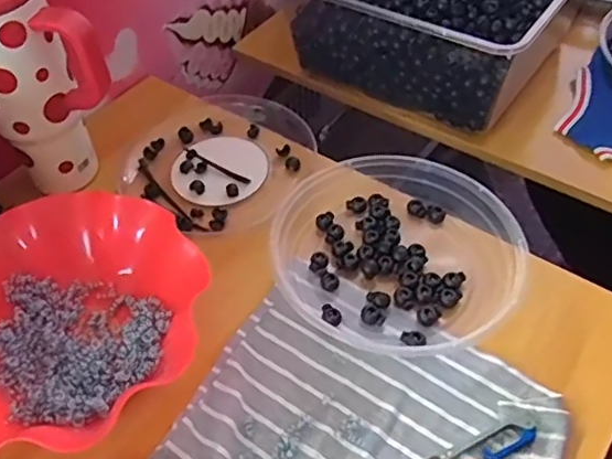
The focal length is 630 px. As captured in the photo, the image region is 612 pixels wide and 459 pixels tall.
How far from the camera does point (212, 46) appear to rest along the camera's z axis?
843 mm

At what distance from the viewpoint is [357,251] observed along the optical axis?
0.556 meters

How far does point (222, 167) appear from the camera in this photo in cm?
63.6

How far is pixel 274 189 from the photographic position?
62.8 cm

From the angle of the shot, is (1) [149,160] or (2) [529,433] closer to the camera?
(2) [529,433]

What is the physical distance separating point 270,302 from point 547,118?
528 millimetres

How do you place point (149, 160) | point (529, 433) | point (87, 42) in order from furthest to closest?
point (149, 160)
point (87, 42)
point (529, 433)

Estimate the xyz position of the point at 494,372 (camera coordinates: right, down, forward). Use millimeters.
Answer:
(141, 107, 484)

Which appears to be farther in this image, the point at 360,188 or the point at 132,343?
the point at 360,188

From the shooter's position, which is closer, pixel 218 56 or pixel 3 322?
pixel 3 322

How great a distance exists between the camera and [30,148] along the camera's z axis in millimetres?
579

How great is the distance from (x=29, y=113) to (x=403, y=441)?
41.5 centimetres

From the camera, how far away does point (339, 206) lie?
59.5 centimetres

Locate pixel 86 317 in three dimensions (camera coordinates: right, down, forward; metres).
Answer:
(-0.187, 0.074, 0.523)

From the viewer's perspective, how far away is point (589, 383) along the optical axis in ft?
1.583

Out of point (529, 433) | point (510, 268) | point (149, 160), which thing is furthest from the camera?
point (149, 160)

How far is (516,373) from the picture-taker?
485 mm

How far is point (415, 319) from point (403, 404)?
7.1 centimetres

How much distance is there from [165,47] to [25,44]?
28.6 centimetres

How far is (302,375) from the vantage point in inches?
19.21

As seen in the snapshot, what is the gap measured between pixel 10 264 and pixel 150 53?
33.6 centimetres

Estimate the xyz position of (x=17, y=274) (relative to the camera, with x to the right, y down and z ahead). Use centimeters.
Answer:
(-25.0, 3.8, 52.7)

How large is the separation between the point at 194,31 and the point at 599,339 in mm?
588
